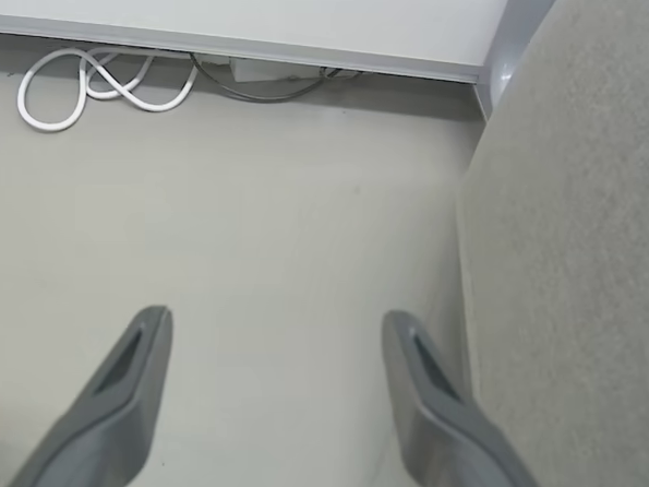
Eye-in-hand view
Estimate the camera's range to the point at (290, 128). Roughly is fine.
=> 63 cm
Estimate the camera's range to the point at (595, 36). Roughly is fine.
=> 24 cm
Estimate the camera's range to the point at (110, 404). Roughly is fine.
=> 7 cm
